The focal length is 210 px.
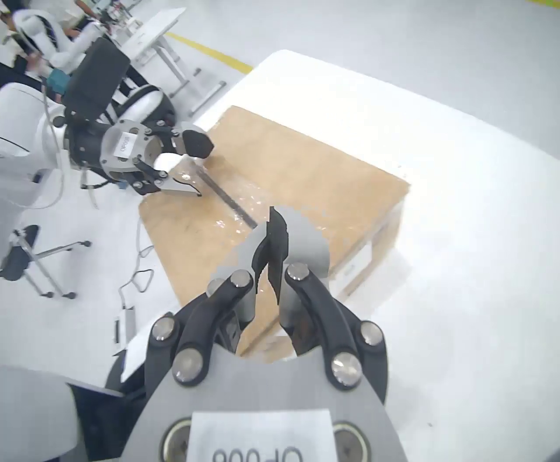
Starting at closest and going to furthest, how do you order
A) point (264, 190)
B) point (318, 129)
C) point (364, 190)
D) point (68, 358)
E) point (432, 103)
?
1. point (364, 190)
2. point (264, 190)
3. point (432, 103)
4. point (318, 129)
5. point (68, 358)

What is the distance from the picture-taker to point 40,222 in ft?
8.033

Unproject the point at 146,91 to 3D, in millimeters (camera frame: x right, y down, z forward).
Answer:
(-1144, -1201, 1846)

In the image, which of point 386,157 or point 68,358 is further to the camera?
point 68,358

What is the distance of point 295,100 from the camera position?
542mm

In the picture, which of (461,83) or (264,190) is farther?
(461,83)

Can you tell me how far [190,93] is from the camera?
216.3cm

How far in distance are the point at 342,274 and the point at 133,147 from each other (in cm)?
28.6

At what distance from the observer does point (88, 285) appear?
1566mm

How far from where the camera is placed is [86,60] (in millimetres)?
178

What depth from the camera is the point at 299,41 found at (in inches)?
70.25

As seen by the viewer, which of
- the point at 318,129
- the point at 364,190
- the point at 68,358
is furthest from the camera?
the point at 68,358

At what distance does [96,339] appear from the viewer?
131.5 cm

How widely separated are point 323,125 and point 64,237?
272.8 cm

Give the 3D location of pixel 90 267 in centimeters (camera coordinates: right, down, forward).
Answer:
(-147.8, 35.7, 165.0)

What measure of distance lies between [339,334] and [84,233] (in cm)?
255.9

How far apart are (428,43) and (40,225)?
4181 millimetres

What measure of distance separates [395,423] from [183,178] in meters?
0.433

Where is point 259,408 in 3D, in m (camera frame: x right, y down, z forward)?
(-0.003, 0.045, 0.049)

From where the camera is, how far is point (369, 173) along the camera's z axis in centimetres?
20.8

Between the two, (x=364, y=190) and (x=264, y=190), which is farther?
(x=264, y=190)

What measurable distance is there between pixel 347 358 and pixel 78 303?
217.4cm

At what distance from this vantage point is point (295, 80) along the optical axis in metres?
0.578
